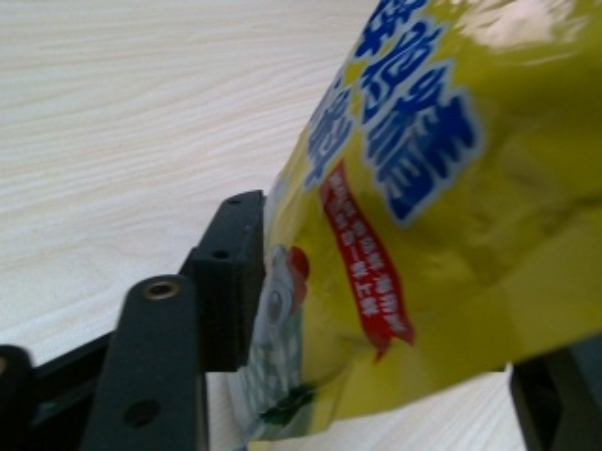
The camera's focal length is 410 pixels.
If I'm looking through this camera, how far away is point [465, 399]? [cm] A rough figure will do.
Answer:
About 20 cm from the camera.
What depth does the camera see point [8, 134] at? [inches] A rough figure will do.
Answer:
9 in or so.
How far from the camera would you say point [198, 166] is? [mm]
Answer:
It's 251 mm away.
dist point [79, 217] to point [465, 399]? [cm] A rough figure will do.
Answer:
Roughly 21 cm in a straight line.
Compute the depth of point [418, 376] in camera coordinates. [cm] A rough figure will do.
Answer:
About 7 cm from the camera.
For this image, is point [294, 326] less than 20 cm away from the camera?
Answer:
yes
